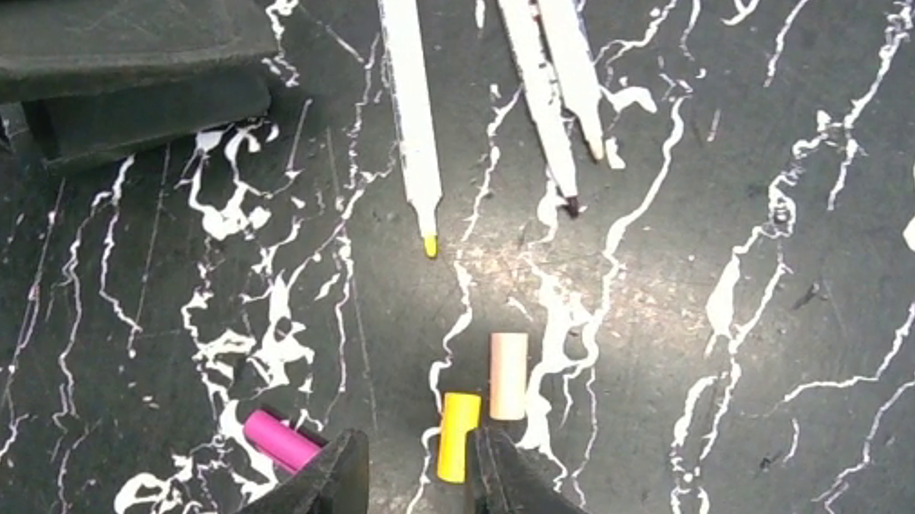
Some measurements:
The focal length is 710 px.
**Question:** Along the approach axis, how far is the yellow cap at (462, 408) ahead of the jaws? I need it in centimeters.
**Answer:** Approximately 6.6 cm.

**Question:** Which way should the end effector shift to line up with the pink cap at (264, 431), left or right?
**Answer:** Looks like left.

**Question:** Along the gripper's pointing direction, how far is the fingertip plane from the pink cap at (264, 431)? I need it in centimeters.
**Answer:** Approximately 6.1 cm.

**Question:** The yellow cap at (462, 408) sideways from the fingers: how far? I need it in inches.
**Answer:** 0.5 in right.

